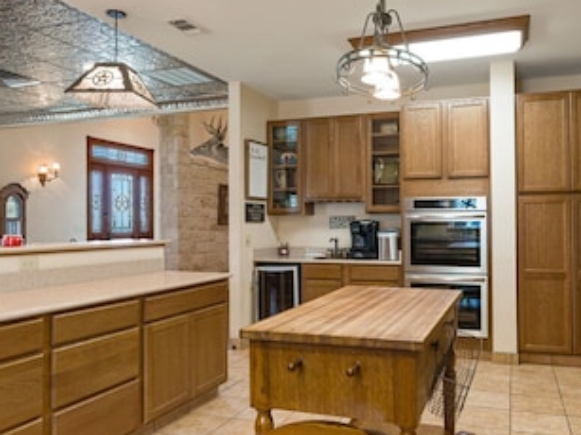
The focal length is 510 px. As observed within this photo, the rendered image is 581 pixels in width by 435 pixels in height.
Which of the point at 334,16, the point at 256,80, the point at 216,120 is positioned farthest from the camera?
the point at 216,120

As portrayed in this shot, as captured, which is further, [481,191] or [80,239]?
[80,239]

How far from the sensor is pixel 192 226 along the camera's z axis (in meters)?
8.47

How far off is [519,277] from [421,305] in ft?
8.80

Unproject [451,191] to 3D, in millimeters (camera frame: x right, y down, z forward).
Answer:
(1534, -241, 4624)

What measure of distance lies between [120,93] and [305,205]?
8.51 feet

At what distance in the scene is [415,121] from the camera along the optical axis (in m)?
4.77

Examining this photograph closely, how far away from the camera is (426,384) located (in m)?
1.70

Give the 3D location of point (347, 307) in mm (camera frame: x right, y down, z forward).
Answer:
(254, 382, 2142)

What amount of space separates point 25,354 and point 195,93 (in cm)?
449

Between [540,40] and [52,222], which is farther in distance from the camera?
[52,222]

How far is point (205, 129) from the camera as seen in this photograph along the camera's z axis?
8.56m

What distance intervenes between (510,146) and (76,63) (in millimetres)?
4349

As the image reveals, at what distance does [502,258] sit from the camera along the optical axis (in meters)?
4.42

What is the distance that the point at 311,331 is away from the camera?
1.67 m

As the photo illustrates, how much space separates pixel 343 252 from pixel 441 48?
8.14ft

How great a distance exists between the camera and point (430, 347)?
70.9 inches

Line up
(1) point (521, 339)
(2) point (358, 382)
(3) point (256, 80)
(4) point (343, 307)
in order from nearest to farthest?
(2) point (358, 382) → (4) point (343, 307) → (1) point (521, 339) → (3) point (256, 80)

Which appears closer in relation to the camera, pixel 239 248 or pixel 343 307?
pixel 343 307

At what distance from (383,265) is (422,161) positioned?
42.3 inches

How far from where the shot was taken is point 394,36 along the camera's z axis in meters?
3.61

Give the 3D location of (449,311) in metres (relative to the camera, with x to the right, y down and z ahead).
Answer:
(0.70, 0.40, 2.13)

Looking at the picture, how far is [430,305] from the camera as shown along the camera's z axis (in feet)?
7.13
